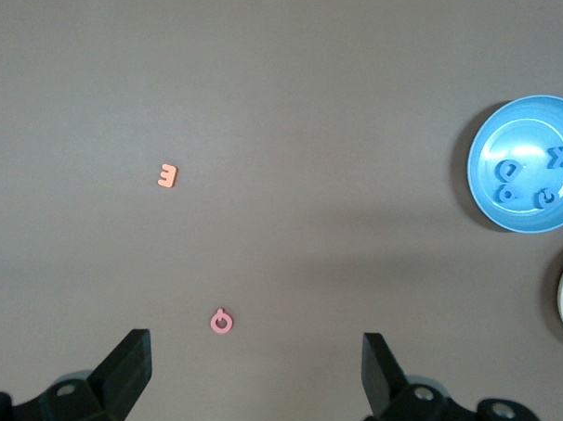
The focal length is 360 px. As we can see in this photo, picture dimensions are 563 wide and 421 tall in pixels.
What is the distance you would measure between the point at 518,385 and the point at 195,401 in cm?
52.3

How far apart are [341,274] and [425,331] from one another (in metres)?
0.166

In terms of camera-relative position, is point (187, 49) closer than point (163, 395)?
Yes

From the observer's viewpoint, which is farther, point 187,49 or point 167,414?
point 167,414

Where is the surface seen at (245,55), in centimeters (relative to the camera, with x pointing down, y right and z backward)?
(-22.3, -5.1, -51.7)

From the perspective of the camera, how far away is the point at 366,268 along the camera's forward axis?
553mm

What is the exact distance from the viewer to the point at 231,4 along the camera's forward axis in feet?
1.671

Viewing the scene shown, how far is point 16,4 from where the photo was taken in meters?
0.504

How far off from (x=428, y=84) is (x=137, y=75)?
1.386 feet

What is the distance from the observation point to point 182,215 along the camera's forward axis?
1.768ft

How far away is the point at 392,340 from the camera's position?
0.566 meters

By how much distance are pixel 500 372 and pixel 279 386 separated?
35.7 centimetres

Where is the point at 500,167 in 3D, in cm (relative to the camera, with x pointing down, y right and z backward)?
(-6.4, 32.5, -53.2)

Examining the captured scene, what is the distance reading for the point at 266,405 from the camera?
22.59 inches

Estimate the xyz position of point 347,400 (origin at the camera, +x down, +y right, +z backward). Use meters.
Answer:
(0.307, 0.107, -0.575)

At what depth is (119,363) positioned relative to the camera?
121 millimetres

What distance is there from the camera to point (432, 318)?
1.850 feet

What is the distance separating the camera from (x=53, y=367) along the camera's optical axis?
56.1 cm

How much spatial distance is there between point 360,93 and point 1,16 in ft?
1.703

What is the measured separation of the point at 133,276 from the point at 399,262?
408 mm
